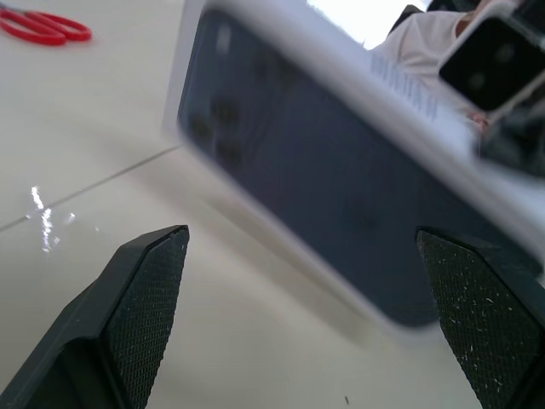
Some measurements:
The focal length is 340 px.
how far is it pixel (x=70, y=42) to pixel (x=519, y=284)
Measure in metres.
About 0.439 metres
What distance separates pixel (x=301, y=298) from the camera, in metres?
About 0.204 metres
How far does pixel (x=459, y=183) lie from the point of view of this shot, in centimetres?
About 13.4 centimetres
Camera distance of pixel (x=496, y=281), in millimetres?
About 68 millimetres
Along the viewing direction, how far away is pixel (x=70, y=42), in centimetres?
About 35.7 centimetres
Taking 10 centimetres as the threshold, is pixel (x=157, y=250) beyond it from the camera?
No
